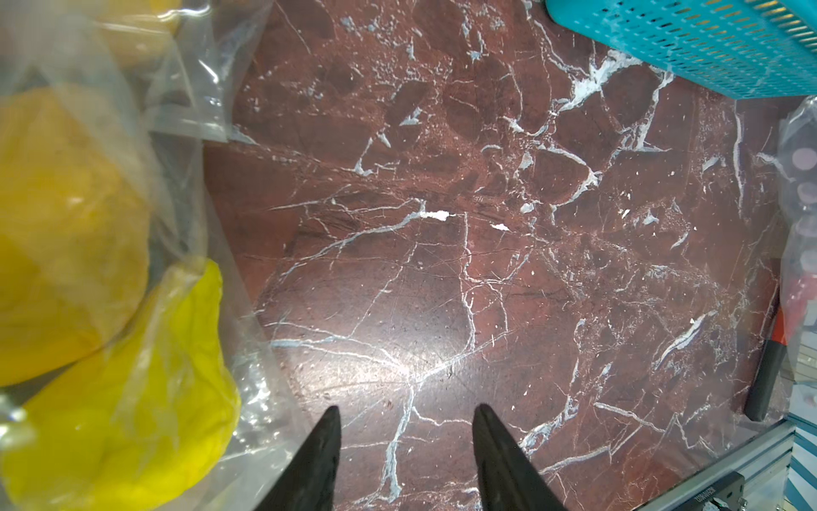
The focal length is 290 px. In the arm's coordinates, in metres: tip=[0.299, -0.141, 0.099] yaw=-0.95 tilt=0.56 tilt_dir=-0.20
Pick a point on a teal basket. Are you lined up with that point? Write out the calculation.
Teal basket: pixel (741, 47)
Going straight down, the gripper lands at: (349, 330)
Offset right in the picture ≈ 0.258 m
Offset up in the picture ≈ 0.171 m
Picture right, in the arm's axes = (cos(yaw), sin(yaw)) = (cos(-0.95), sin(-0.95)) = (0.582, -0.813)
Picture up, in the arm's axes = (-sin(yaw), cos(yaw)) = (0.813, 0.582)
Move = offset right × picture right + offset up × picture up = 0.258 × (0.582, -0.813) + 0.171 × (0.813, 0.582) = (0.289, -0.110) m
Goal = tip + move = (0.299, -0.141) + (0.289, -0.110) = (0.588, -0.251) m
Length of the move = √(0.289² + (-0.110)²) = 0.309 m
Lined up (within 0.02 m)? 0.309 ≥ 0.02, so no
